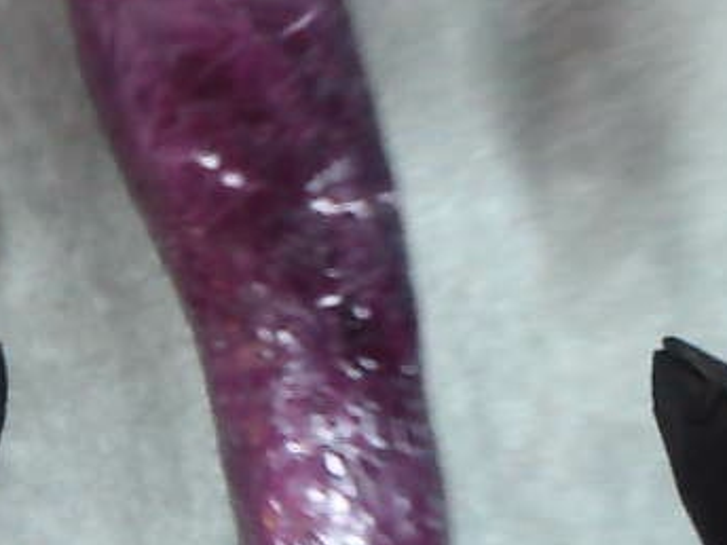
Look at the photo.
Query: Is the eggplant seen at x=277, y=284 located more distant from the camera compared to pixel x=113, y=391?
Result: No
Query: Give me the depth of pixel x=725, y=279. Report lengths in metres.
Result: 0.181 m
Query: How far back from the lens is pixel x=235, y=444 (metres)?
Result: 0.134 m
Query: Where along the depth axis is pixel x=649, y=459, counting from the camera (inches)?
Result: 7.2 in
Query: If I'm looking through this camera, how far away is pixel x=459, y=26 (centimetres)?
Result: 16.3 cm
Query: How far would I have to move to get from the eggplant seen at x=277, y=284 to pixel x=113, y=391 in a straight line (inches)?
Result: 1.9 in
